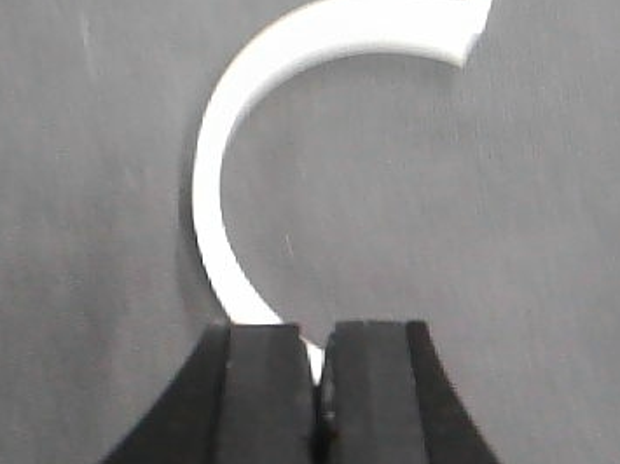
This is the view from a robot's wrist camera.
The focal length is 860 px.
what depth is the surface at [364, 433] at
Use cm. 9.0 centimeters
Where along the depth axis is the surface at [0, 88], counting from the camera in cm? 32.0 centimeters
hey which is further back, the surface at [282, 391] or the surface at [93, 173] The surface at [93, 173]
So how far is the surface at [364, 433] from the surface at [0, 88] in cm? 27.0 centimeters
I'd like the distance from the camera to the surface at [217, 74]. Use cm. 34.0 centimeters
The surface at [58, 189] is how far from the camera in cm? 31.3 centimeters
